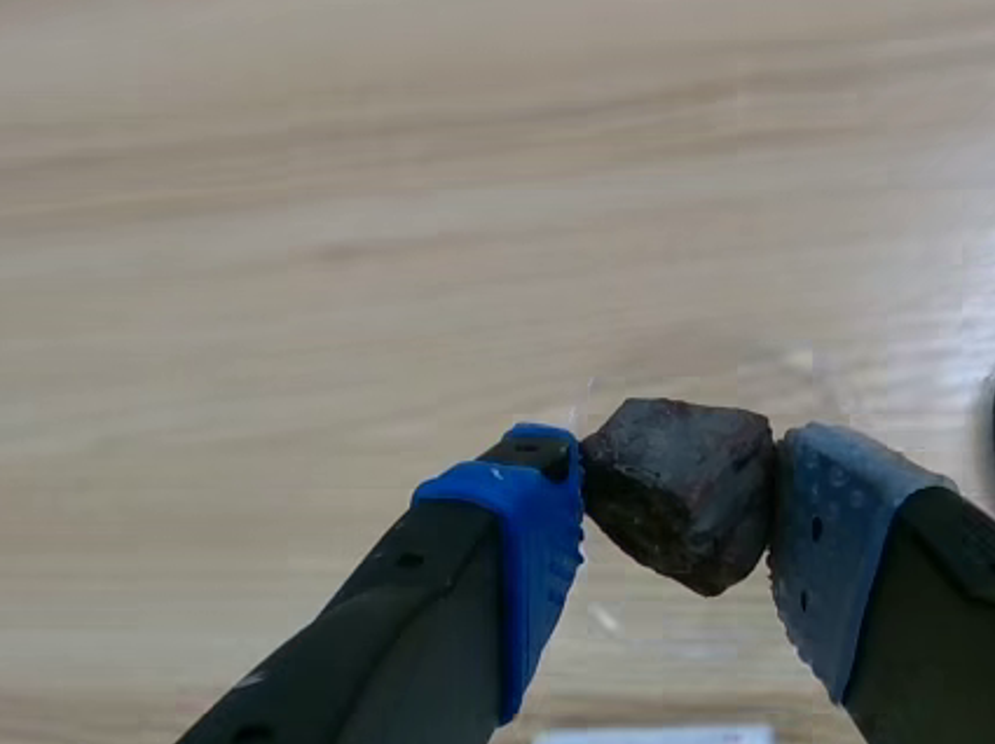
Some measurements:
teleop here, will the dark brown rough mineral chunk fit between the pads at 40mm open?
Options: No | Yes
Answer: Yes
